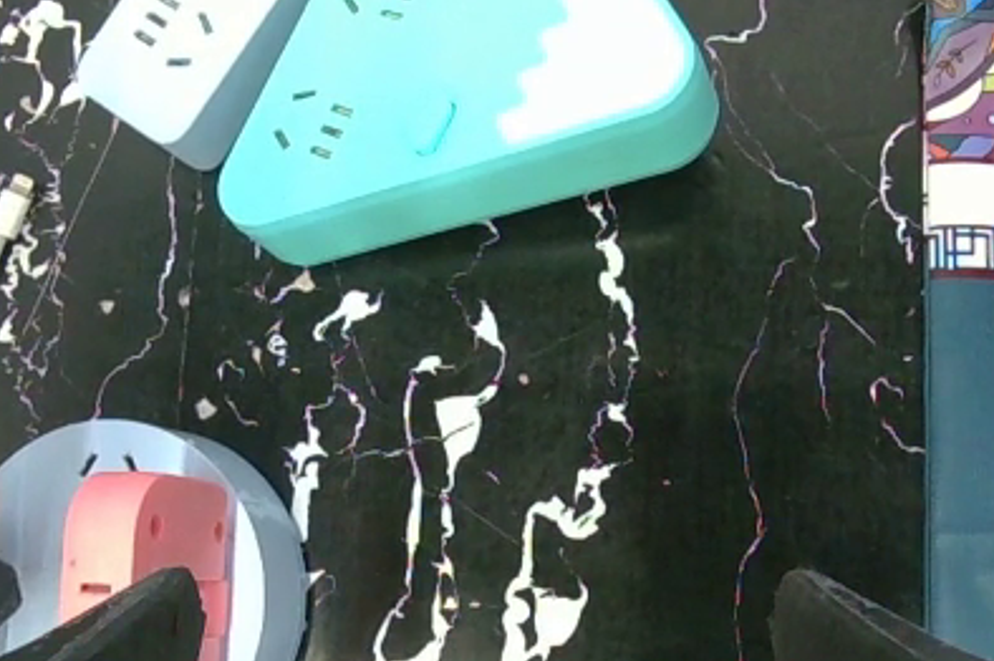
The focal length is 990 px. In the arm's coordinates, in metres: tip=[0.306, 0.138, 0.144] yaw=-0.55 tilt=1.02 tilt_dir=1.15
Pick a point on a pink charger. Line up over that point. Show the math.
Pink charger: pixel (137, 526)
Where the gripper would land: (589, 600)
Gap right in the picture ≈ -0.087 m
Gap up in the picture ≈ 0.015 m
Picture right, in the arm's axes = (cos(yaw), sin(yaw)) = (cos(-0.55), sin(-0.55)) = (0.853, -0.523)
Picture up, in the arm's axes = (-sin(yaw), cos(yaw)) = (0.523, 0.853)
Move = gap right × picture right + gap up × picture up = -0.087 × (0.853, -0.523) + 0.015 × (0.523, 0.853) = (-0.066, 0.058) m
Goal = tip + move = (0.306, 0.138) + (-0.066, 0.058) = (0.240, 0.196) m
Length of the move = √((-0.066)² + 0.058²) = 0.088 m
Lined up before the move (within 0.02 m)? 0.088 ≥ 0.02, so no
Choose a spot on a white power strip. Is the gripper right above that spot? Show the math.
White power strip: pixel (180, 59)
Where the gripper would land: (589, 600)
Gap right in the picture ≈ -0.112 m
Gap up in the picture ≈ 0.156 m
Picture right, in the arm's axes = (cos(yaw), sin(yaw)) = (cos(-0.55), sin(-0.55)) = (0.853, -0.523)
Picture up, in the arm's axes = (-sin(yaw), cos(yaw)) = (0.523, 0.853)
Move = gap right × picture right + gap up × picture up = -0.112 × (0.853, -0.523) + 0.156 × (0.523, 0.853) = (-0.014, 0.192) m
Goal = tip + move = (0.306, 0.138) + (-0.014, 0.192) = (0.292, 0.330) m
Length of the move = √((-0.014)² + 0.192²) = 0.193 m
Lined up (within 0.02 m)? 0.193 ≥ 0.02, so no
